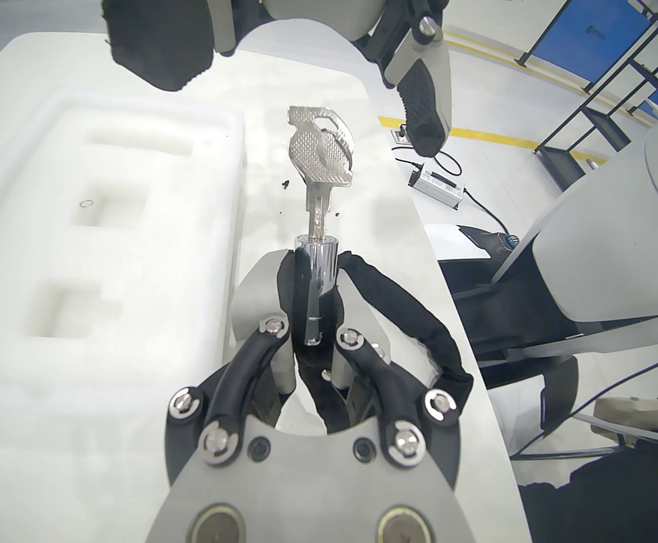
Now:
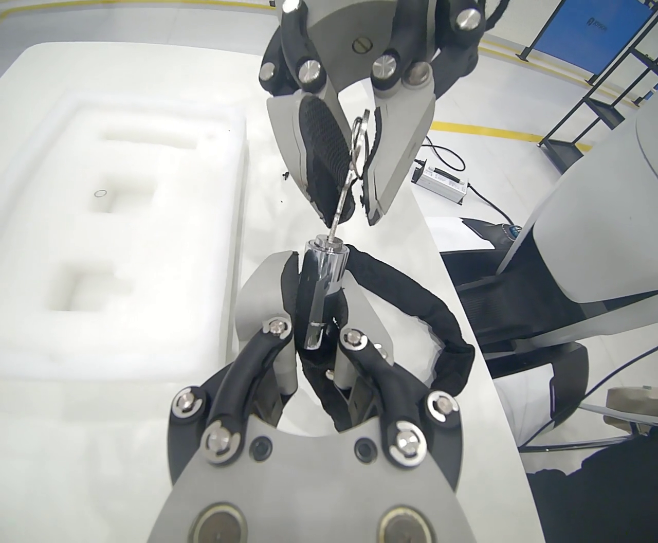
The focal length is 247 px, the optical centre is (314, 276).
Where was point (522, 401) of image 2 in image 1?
[514, 412]
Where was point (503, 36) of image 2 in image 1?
[502, 40]
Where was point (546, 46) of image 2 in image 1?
[545, 52]
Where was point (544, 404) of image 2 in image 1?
[535, 416]
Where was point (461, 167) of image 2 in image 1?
[458, 172]
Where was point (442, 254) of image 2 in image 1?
[440, 262]
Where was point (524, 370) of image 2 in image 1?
[516, 381]
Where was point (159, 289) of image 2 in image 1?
[149, 312]
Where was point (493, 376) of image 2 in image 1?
[487, 387]
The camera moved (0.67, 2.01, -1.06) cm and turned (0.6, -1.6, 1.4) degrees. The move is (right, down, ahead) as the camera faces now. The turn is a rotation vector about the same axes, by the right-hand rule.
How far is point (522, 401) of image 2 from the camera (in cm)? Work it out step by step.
Same point in image 1: (514, 412)
Lens distortion: too large to triangulate
Depth ~ 47.0 cm
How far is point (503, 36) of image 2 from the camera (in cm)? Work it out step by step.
Same point in image 1: (502, 40)
Lens distortion: too large to triangulate
Depth ~ 253.2 cm
